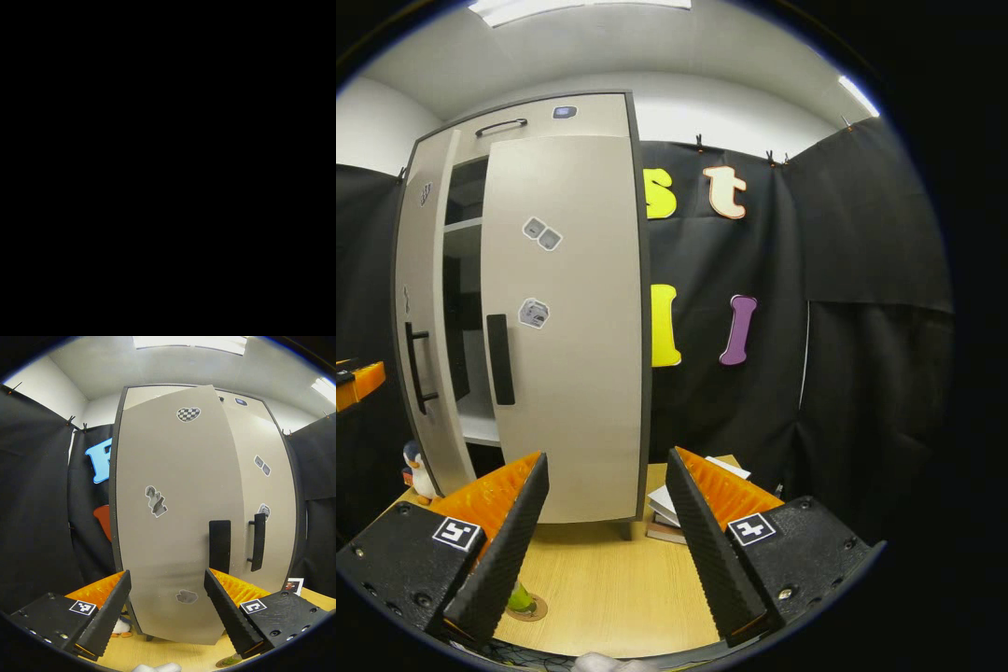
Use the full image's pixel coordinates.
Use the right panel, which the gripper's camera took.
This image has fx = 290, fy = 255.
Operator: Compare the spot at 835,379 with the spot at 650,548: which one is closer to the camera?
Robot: spot at 650,548
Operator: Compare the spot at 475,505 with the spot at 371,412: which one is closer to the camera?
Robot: spot at 475,505
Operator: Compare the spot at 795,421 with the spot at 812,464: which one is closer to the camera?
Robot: spot at 812,464
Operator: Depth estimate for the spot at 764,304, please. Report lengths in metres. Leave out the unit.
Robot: 0.999
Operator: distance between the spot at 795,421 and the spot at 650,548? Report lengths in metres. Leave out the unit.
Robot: 0.871
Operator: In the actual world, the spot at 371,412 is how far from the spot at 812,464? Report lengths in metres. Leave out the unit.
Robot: 1.648
